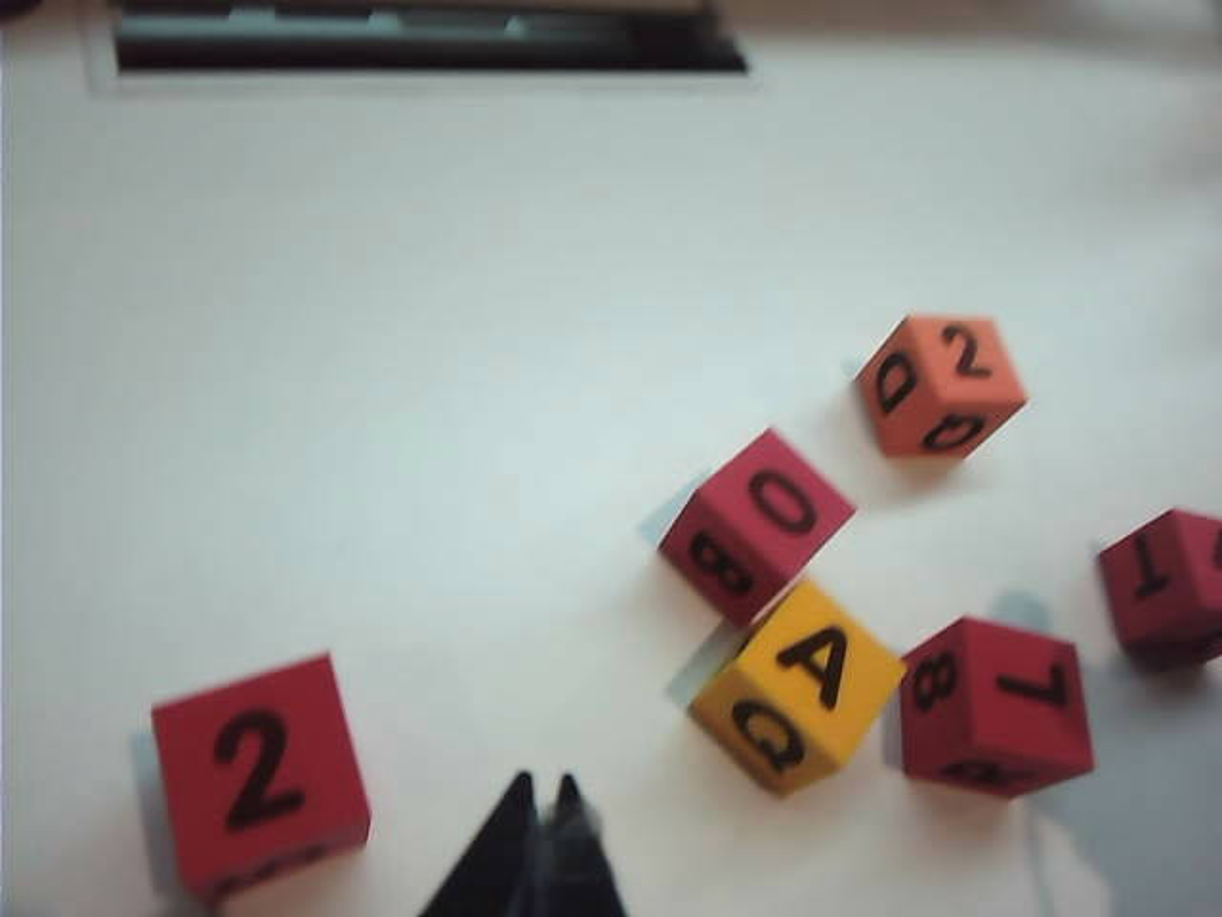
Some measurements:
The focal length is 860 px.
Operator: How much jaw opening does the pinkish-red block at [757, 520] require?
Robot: 70 mm
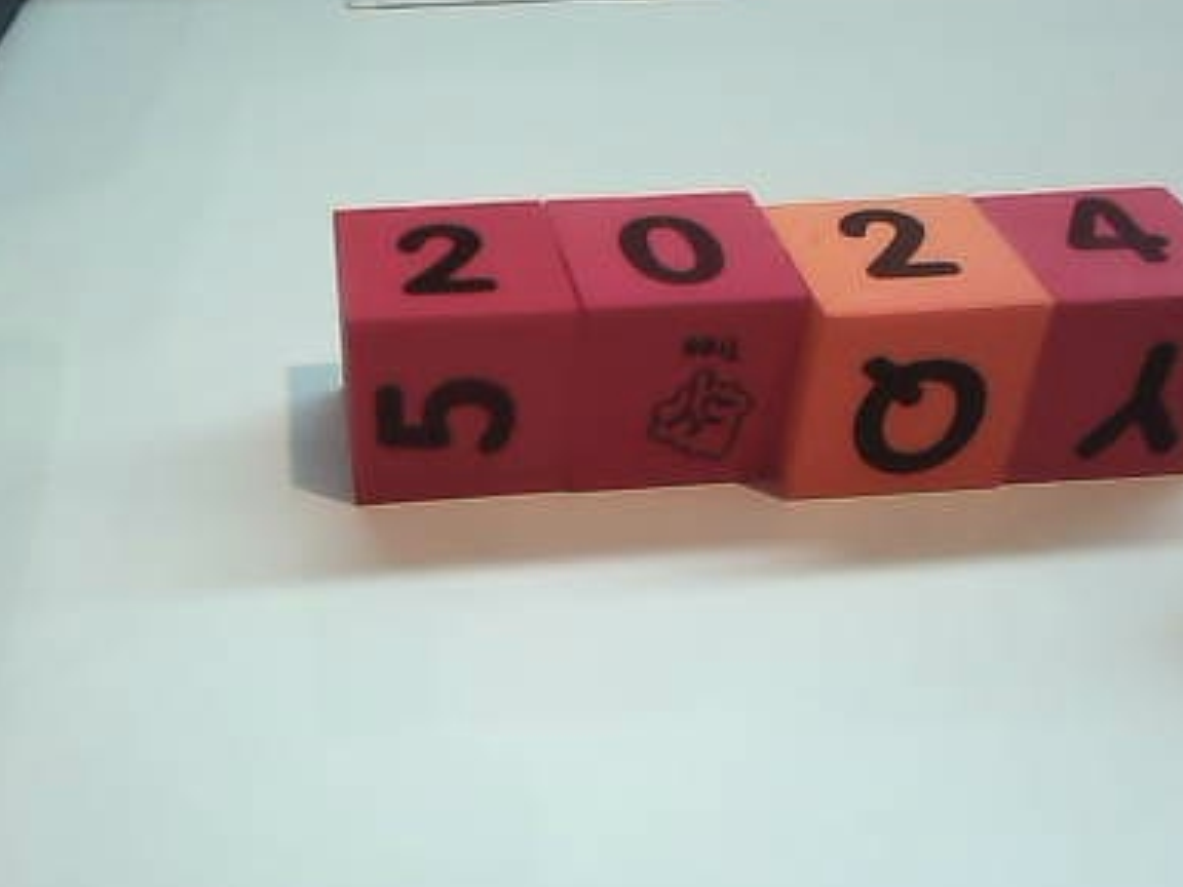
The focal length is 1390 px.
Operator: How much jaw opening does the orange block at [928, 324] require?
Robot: 52 mm
